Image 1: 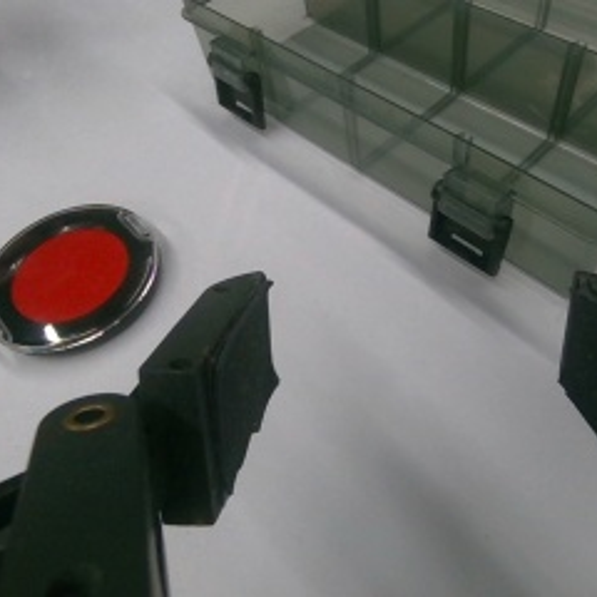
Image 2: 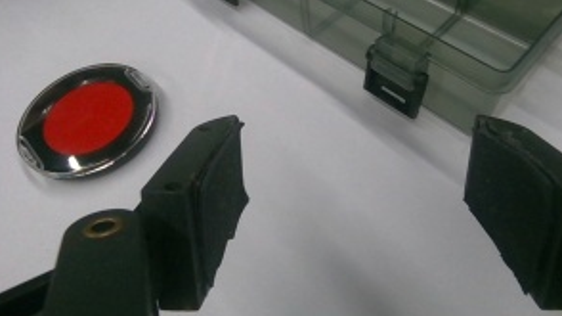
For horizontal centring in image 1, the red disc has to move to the right.
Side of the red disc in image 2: left.
